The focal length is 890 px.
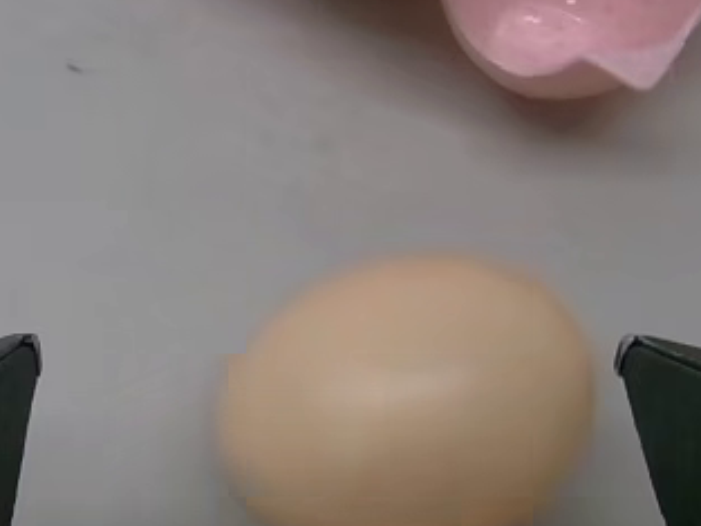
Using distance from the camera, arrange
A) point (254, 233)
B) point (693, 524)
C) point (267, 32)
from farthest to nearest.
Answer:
point (267, 32) > point (254, 233) > point (693, 524)

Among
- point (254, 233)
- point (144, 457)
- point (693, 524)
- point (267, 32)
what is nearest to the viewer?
point (693, 524)

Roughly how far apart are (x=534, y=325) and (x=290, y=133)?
0.07 m

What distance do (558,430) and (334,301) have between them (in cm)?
3.1

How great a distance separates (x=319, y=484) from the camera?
10.2 centimetres

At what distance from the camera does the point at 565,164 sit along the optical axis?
160mm

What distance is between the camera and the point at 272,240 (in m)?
0.14

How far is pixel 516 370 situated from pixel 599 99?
0.08m

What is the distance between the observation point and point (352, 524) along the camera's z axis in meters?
0.10

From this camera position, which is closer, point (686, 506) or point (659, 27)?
point (686, 506)

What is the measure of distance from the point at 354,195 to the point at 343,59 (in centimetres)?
3.1

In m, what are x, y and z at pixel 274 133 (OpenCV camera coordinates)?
(-0.014, -0.023, 0.157)

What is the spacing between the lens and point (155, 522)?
10.8 centimetres

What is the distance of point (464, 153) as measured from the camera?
0.16 meters

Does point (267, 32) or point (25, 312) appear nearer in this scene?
point (25, 312)

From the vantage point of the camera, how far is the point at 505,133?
0.16 meters

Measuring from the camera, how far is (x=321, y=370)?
102mm

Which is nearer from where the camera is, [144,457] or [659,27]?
[144,457]

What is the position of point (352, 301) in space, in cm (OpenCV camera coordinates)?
(0.0, 0.5, 10.5)

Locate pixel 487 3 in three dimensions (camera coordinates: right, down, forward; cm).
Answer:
(2.2, -4.4, 15.5)

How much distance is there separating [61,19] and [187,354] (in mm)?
80

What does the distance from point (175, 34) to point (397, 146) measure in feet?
0.16

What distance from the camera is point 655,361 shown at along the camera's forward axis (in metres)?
0.10
